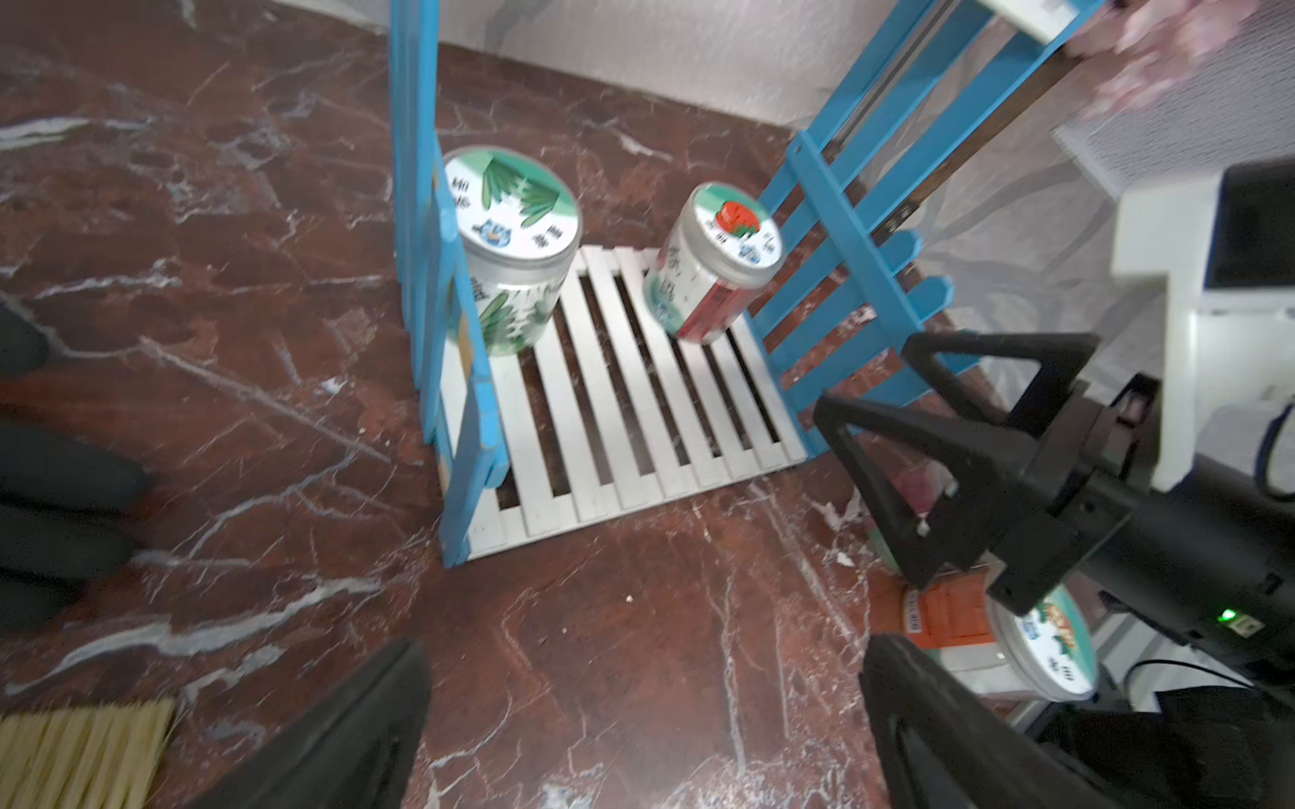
Let's figure out how wide the smaller tomato jar at (722, 257) is. Report lengths in meters.
0.078 metres.

depth from camera for the smaller tomato jar at (722, 257)
Report lengths in meters.
0.314 metres.

